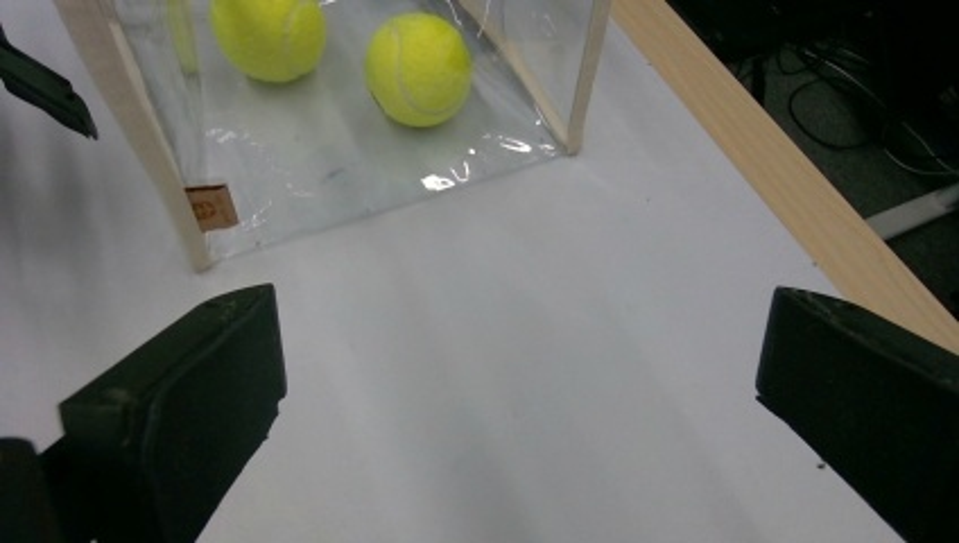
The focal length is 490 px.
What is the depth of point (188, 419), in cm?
6.1
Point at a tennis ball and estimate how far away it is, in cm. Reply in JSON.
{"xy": [417, 53], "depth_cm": 28.2}
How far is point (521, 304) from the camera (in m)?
0.282
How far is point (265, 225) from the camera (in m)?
0.280
